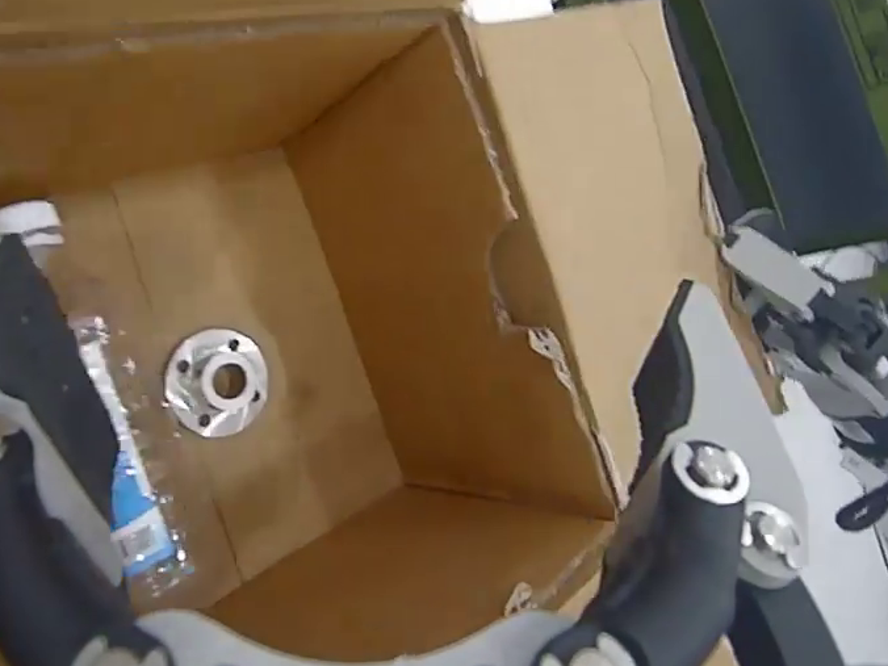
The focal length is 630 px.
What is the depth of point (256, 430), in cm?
34.6
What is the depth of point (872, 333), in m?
0.295
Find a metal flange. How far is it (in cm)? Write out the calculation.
Position in the image: (213, 381)
Opposite edges: (216, 329), (216, 438)
Size in the image = 438 − 329 = 109 px
Actual size ≈ 5.6 cm
Depth = focal length × actual size / size in the image = 630 × 5.6 / 109 = 32.4 cm
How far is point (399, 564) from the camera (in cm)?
29.3
